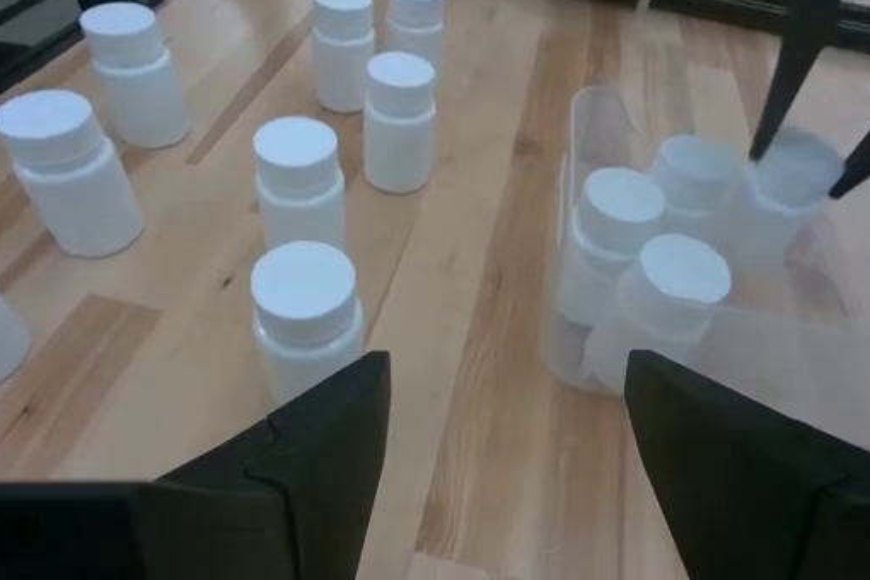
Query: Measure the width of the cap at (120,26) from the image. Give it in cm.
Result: Roughly 3.4 centimetres.
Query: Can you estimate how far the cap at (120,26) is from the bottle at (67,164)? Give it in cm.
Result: Roughly 9.5 centimetres.
